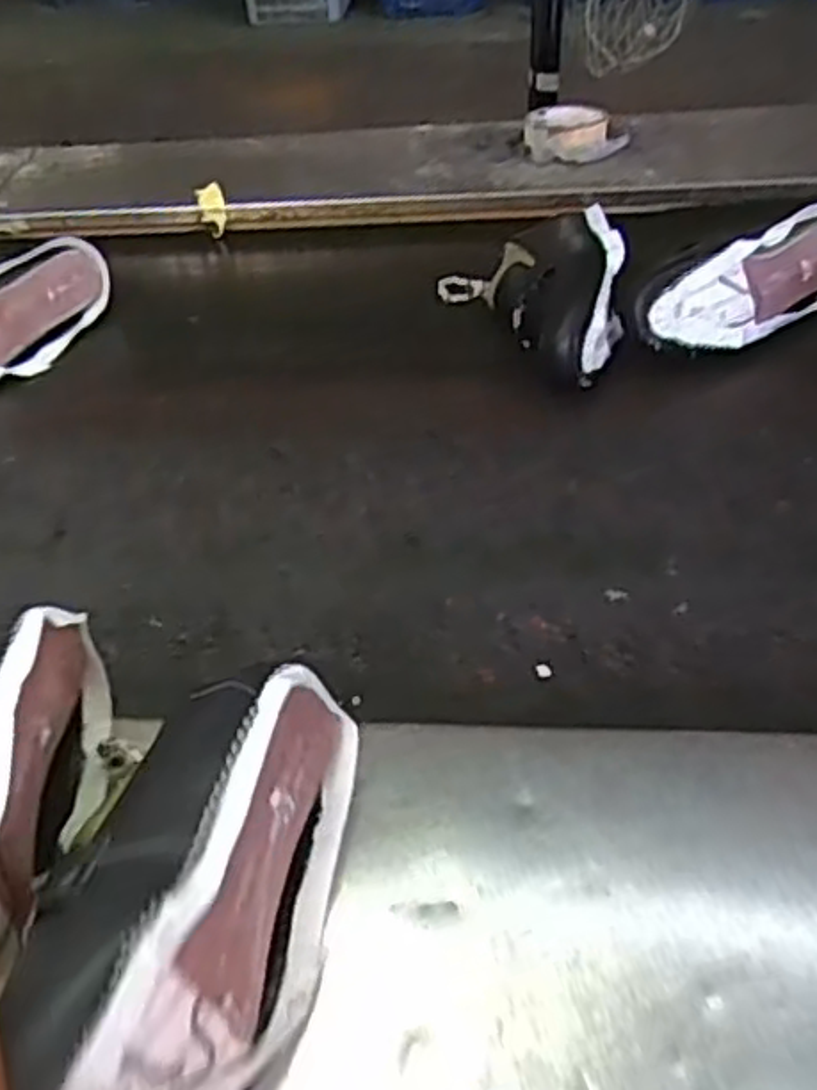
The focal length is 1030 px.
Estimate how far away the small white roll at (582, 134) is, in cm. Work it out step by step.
Edge pixels: (522, 134), (629, 134)
Actual span ≈ 11.3 cm
Span in the image = 629 − 522 = 107 px
Distance from the camera = focal length × actual span ÷ span in the image = 1030 × 11.3 ÷ 107 = 108.8 cm
